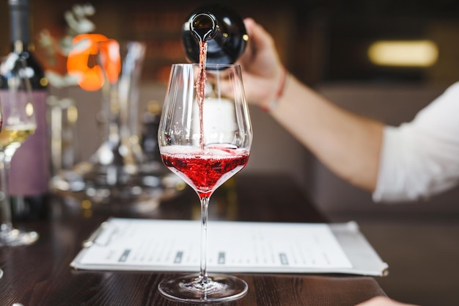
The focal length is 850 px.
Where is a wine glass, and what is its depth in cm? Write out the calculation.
Position in the image: (204, 156)
Endpoints: (204, 301), (209, 64)
Size in the image = √((209 − 204)² + (301 − 64)²) = 237 px
Physical size ≈ 23.1 cm
Distance = focal length × physical size / size in the image = 850 × 23.1 / 237 = 82.8 cm
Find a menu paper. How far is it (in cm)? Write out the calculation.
Position in the image: (229, 246)
Endpoints: (83, 244), (374, 251)
Size in the image = √((374 − 83)² + (251 − 244)²) = 291 px
Physical size ≈ 32.1 cm
Distance = focal length × physical size / size in the image = 850 × 32.1 / 291 = 93.8 cm
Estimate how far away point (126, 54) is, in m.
1.18
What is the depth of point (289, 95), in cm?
120.9
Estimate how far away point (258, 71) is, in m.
1.19
